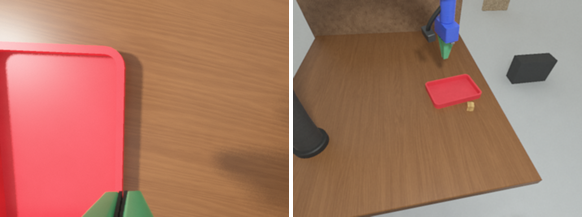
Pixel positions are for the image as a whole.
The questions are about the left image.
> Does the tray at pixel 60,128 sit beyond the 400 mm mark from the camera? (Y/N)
N
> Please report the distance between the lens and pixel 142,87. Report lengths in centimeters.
Roughly 18.8 cm from the viewpoint.
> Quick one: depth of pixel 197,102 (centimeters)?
Estimated at 19.2 cm.
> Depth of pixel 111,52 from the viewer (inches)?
It's about 6.3 in away.
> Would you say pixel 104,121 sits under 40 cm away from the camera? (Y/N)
Y
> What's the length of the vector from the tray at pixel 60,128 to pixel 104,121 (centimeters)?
Around 4.3 cm.
